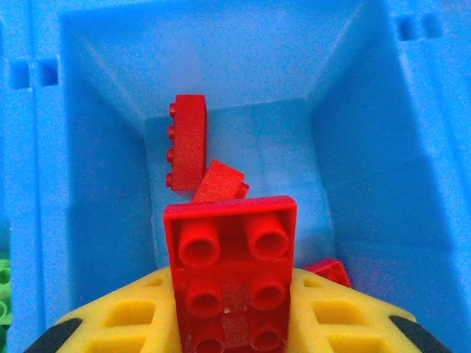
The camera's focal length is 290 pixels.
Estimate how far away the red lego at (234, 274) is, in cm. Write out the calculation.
Physical size ~ 3.0 cm
Edges: (171, 274), (291, 274)
Size in the image = 291 - 171 = 120 px
Distance = focal length * physical size / size in the image = 290 * 3.0 / 120 = 7.2 cm
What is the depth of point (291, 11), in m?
0.131
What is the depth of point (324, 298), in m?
0.069
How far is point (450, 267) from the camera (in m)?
0.104
